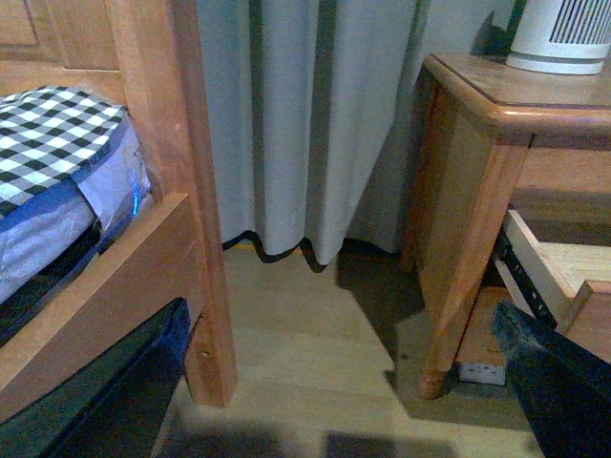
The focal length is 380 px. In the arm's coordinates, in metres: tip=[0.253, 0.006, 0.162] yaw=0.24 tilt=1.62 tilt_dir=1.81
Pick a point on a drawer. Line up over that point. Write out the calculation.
Drawer: at (563, 257)
Going straight down, the gripper lands: below the image
Error right in the image: about 0.290 m
Error up in the image: about 0.287 m
Image right, in the arm's axes = (cos(yaw), sin(yaw)) = (cos(0.24), sin(0.24)) = (0.971, 0.238)
Image up, in the arm's axes = (-sin(yaw), cos(yaw)) = (-0.238, 0.971)
Move = error right * image right + error up * image up = 0.290 * (0.971, 0.238) + 0.287 * (-0.238, 0.971) = (0.213, 0.348) m
Goal = tip + move = (0.253, 0.006) + (0.213, 0.348) = (0.466, 0.354) m
Length of the move = sqrt(0.213^2 + 0.348^2) = 0.408 m
Lined up before moving (within 0.02 m)? 0.408 >= 0.02, so no
